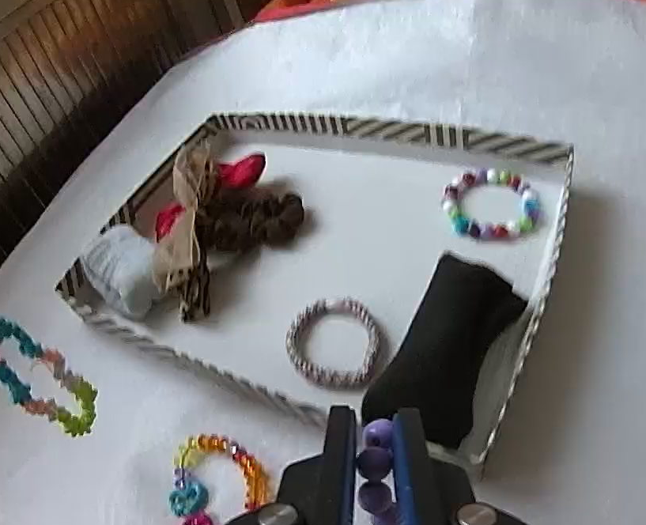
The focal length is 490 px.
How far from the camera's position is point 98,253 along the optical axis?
13.46 inches

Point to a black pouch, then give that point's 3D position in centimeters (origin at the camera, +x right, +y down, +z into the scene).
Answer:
(451, 342), at (6.2, 3.8, 22.5)

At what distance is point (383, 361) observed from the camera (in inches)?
10.37

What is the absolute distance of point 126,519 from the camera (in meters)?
0.238

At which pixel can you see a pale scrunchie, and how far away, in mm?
[123, 267], 328 mm

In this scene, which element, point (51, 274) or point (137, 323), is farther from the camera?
point (51, 274)

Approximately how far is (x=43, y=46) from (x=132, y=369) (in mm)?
516

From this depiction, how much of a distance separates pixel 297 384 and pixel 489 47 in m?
0.346

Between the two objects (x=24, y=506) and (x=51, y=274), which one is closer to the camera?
(x=24, y=506)

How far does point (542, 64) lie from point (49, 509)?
20.67 inches

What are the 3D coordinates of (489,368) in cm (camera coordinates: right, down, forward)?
(8.8, 5.6, 24.2)

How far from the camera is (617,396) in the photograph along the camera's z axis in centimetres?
21.1

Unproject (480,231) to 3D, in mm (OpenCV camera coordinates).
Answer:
(101, -21, 301)

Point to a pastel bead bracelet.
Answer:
[491,213]

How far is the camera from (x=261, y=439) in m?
0.253

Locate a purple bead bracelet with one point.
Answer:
(376, 461)

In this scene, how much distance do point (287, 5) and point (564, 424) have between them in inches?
21.65

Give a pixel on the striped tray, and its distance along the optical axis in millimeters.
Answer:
[388, 129], 366 millimeters

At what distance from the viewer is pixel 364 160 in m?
0.390

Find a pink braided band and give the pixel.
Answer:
(337,342)

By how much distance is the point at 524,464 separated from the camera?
0.672 feet

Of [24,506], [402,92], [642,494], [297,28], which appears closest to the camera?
[642,494]

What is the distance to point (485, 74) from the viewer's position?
0.398m
